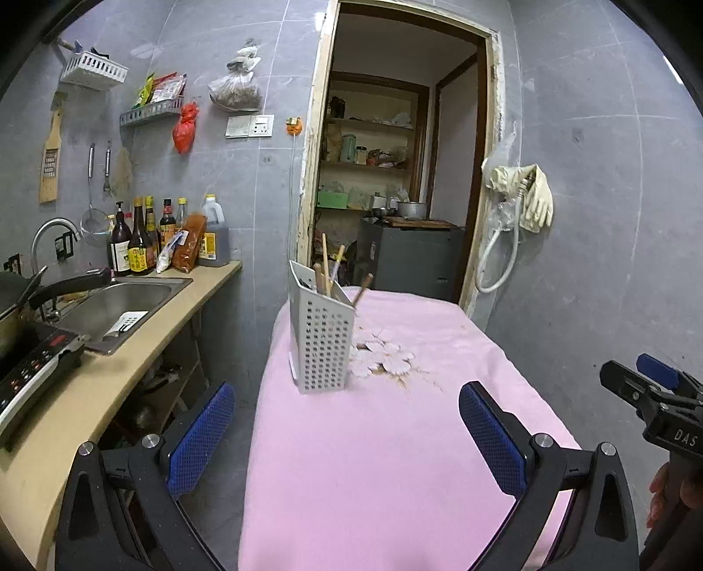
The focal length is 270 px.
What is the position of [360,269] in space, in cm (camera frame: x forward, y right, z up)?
(172.1, 8.7, 23.6)

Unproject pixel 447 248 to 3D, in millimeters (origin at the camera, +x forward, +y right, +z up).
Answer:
(1398, 549, 320)

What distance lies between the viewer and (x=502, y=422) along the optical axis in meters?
0.074

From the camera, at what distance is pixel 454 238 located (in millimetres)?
1382

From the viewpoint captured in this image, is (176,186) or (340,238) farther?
(340,238)

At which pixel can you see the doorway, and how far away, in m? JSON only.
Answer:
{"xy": [396, 154], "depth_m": 2.017}

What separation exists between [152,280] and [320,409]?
2.337 ft

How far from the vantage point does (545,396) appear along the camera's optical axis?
2.319 feet

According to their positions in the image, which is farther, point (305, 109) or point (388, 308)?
point (305, 109)

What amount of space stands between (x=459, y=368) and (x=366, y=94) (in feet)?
7.700

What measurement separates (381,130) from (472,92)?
0.964 metres

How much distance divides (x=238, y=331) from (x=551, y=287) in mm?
1213

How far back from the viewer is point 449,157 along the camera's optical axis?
5.140ft

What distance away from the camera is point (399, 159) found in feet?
6.641

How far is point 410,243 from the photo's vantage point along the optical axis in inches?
53.24

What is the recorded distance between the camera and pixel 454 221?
1.541 metres

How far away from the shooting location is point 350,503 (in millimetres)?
225

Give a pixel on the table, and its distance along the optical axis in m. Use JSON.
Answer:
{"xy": [374, 483], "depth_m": 0.252}

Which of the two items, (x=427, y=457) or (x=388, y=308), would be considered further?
(x=388, y=308)
